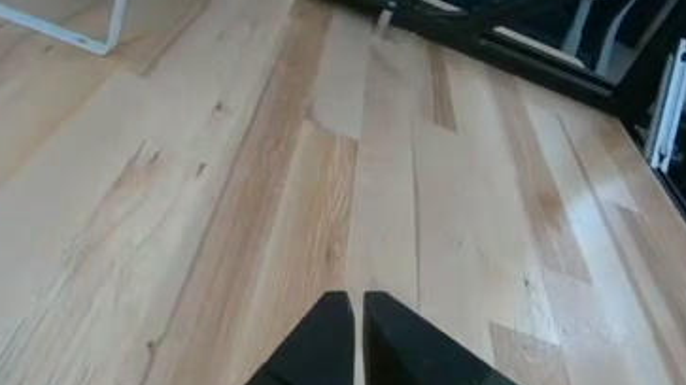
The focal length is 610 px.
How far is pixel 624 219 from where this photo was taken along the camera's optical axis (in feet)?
1.745

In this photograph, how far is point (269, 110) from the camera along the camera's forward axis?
44.6 centimetres

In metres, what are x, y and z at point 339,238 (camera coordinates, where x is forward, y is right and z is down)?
(0.356, -0.003, 0.027)

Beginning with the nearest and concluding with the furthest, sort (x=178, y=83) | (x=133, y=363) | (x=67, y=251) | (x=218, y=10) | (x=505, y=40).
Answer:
(x=133, y=363), (x=67, y=251), (x=178, y=83), (x=218, y=10), (x=505, y=40)

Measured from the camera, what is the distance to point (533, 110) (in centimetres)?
66.5

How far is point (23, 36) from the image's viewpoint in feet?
1.300

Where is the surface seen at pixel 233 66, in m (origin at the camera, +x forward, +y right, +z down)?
(0.476, -0.086, -0.098)

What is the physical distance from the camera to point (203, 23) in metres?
0.518

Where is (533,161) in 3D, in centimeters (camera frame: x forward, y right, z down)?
(55.8, 16.9, -2.8)

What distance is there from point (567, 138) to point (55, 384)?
54.9 cm

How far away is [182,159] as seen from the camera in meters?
0.357

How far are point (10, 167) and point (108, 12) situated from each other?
217mm

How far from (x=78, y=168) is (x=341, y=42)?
351mm

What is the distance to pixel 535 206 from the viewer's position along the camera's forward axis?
1.598 ft

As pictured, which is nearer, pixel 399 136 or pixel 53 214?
pixel 53 214

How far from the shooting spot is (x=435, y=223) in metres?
0.410

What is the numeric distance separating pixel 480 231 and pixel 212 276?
0.207 m

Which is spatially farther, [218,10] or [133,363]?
[218,10]

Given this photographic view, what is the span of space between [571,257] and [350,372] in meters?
0.406

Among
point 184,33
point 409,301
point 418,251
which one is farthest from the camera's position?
point 184,33

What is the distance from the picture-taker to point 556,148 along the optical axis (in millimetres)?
605

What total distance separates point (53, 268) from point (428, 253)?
21.5cm

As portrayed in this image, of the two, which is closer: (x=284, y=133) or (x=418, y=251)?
(x=418, y=251)
